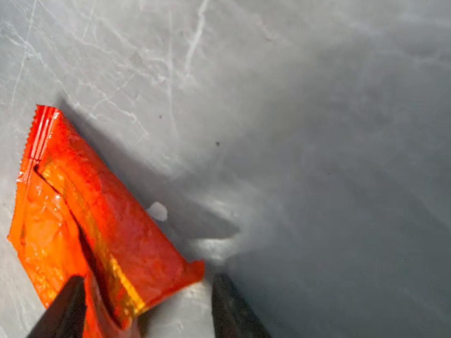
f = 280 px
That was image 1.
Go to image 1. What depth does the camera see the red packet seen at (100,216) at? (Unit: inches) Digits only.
3.7
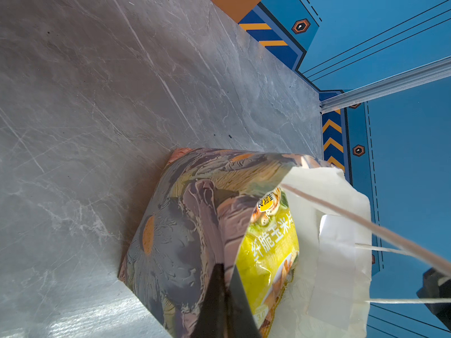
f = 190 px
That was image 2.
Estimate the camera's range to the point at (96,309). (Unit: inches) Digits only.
10.3
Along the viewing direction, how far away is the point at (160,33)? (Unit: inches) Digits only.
14.0
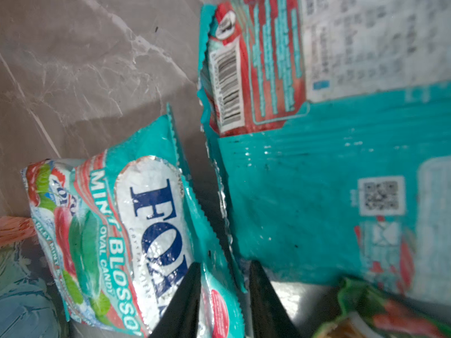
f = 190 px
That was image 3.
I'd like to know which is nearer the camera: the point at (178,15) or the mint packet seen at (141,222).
mint packet seen at (141,222)
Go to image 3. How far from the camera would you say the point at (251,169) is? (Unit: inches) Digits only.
3.1
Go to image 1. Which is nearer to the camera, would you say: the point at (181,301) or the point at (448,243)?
point at (448,243)
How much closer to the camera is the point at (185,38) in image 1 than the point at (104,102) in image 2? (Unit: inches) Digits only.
7.6
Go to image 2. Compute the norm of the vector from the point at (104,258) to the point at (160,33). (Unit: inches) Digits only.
14.6
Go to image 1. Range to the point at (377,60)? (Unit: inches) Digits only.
3.2
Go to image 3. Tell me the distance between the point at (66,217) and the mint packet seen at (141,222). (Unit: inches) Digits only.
2.6
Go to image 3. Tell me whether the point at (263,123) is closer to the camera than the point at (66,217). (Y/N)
Y
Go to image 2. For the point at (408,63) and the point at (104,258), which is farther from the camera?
point at (408,63)
